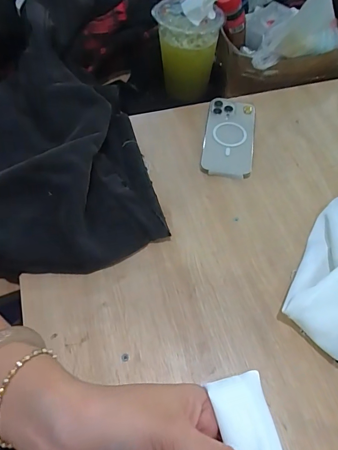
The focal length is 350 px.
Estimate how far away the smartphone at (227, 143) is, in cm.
56.3
